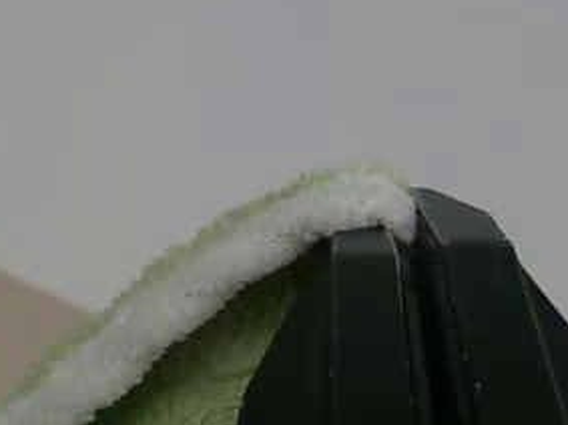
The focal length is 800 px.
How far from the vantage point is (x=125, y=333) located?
8.5 cm

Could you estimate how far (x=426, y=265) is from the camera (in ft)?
0.26

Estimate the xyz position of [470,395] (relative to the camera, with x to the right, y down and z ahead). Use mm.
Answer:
(15, 15, 63)

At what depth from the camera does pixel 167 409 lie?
0.09m

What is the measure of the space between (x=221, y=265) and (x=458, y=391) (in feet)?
0.10

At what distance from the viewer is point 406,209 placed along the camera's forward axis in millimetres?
86

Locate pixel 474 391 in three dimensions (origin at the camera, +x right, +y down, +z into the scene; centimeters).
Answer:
(1.5, 1.4, 6.3)

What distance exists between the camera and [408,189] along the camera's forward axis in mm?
88

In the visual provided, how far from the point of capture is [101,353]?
0.280 feet

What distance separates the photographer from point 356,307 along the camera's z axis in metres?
0.07

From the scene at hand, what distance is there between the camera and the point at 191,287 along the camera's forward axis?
84mm

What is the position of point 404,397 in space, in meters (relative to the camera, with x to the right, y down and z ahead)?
(0.010, 0.015, 0.064)

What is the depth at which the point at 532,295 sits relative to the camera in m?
0.07
